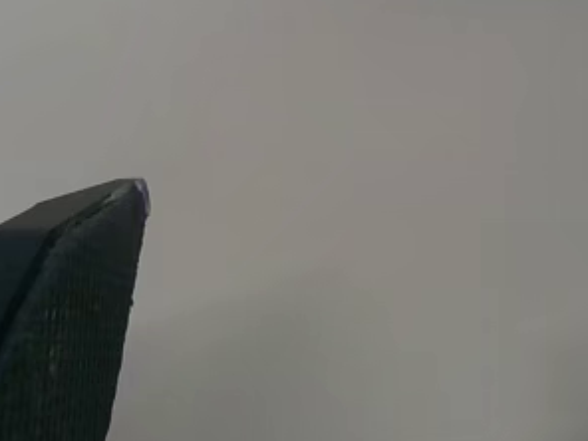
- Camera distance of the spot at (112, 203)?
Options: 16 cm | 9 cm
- 9 cm
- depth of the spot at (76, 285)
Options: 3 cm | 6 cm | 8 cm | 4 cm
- 8 cm
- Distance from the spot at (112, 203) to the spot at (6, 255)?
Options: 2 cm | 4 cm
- 2 cm
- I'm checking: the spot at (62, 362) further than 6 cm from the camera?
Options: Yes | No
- Yes
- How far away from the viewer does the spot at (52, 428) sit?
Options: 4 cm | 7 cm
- 7 cm
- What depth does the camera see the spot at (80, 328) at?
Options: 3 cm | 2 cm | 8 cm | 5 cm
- 8 cm
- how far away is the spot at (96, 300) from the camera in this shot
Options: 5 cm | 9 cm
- 9 cm
